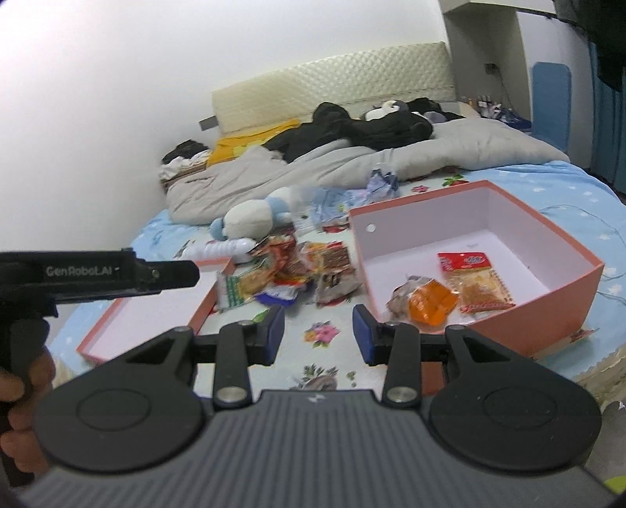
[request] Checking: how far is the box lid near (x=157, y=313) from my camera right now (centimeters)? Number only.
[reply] 59.7
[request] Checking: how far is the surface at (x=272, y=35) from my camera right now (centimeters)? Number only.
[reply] 179.2
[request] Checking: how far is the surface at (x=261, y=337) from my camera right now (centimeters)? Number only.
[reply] 9.1
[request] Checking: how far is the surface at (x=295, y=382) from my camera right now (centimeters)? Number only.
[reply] 38.0
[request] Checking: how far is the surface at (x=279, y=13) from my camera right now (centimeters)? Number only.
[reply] 169.5
